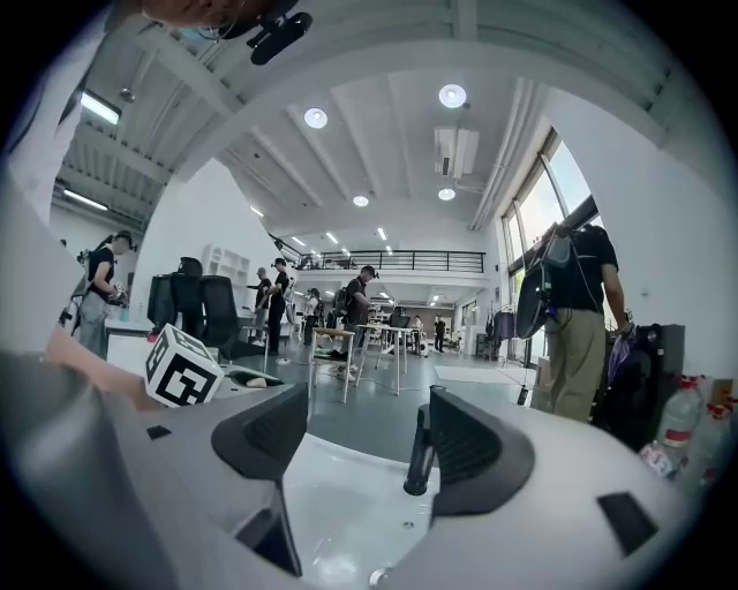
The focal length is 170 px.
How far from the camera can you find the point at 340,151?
4.533 meters

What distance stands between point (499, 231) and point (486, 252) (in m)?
1.070

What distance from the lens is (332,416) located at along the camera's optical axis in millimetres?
1285

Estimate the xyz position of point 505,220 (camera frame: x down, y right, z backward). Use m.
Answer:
(-2.564, 4.501, -4.606)

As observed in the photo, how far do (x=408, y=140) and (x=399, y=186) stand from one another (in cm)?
199.1

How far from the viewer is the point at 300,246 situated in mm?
7670

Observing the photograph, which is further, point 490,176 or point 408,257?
point 408,257

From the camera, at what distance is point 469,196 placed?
5215 mm

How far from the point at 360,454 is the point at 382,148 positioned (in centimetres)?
634.8

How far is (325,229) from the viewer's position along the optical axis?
22.930ft

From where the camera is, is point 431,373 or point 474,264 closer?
point 431,373

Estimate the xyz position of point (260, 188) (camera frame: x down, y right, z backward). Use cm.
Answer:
(-437.5, -437.1, -556.7)

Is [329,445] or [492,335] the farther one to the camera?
[492,335]

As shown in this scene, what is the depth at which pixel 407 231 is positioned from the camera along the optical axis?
6596mm

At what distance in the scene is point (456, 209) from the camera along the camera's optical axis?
6.066 m

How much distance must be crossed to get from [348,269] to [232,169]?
5859 mm

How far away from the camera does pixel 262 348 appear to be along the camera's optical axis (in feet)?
4.661

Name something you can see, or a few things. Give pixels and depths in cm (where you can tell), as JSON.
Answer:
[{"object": "black faucet", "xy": [416, 451], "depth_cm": 22.5}, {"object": "basin", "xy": [336, 507]}]
